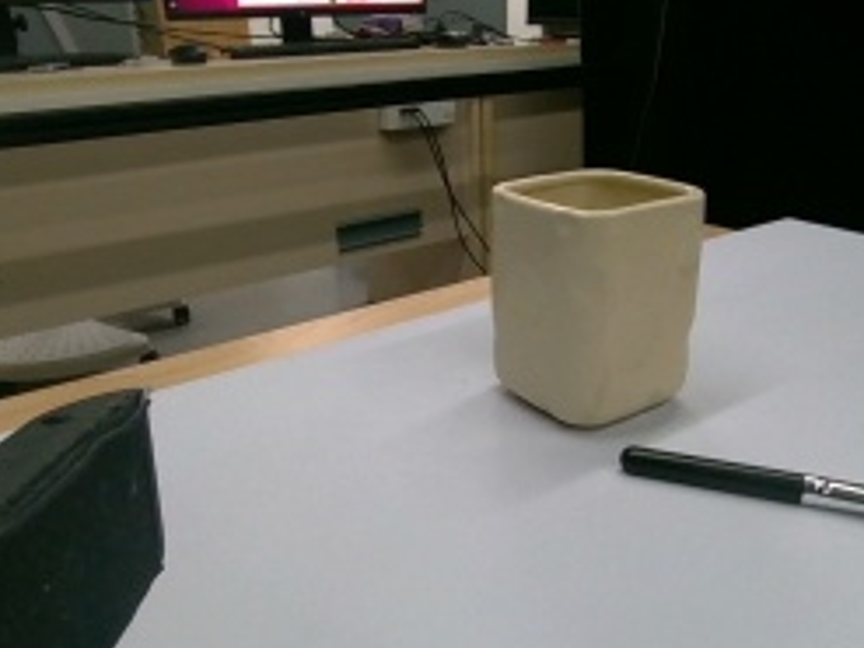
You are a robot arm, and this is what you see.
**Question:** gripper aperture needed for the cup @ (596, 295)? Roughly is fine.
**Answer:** 10 cm

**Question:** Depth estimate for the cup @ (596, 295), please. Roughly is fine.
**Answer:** 33 cm

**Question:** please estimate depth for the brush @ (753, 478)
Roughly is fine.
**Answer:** 31 cm

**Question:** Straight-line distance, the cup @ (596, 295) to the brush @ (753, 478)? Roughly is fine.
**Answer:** 10 cm

